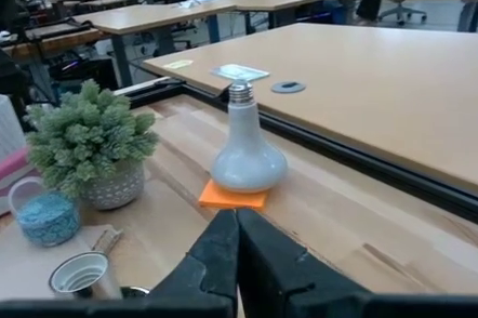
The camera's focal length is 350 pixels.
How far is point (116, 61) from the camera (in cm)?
284.6
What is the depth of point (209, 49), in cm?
123.8
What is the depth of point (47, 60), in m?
1.928
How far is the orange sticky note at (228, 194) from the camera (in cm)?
42.8
